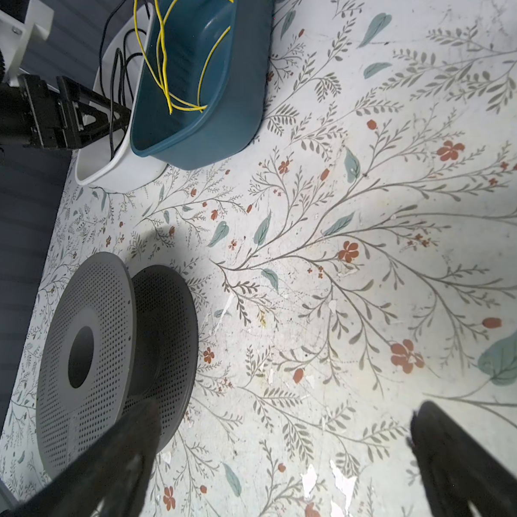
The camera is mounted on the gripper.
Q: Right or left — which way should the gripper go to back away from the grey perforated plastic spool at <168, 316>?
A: right
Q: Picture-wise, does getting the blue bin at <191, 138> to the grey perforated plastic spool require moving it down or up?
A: down
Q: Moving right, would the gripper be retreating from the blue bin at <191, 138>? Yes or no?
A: yes
